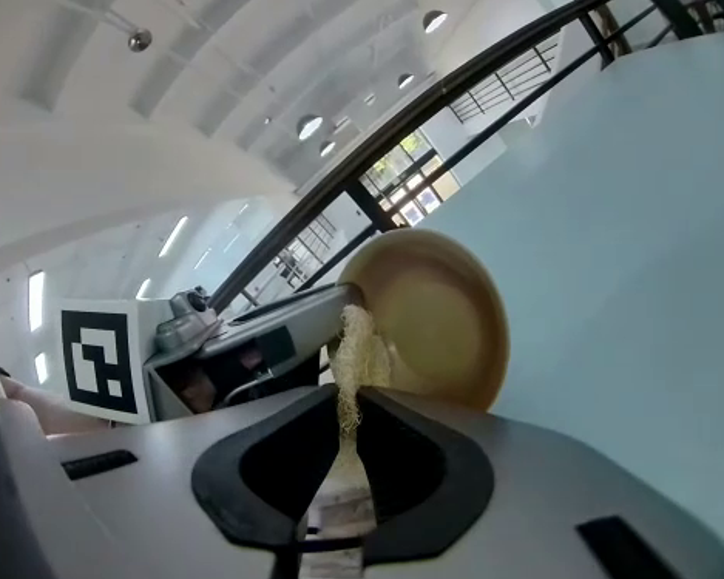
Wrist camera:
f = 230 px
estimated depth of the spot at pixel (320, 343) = 14 centimetres
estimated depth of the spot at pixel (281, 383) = 13 centimetres
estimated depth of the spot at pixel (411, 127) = 64 centimetres
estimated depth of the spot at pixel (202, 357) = 11 centimetres
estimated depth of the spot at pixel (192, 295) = 16 centimetres
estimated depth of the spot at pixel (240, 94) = 310 centimetres
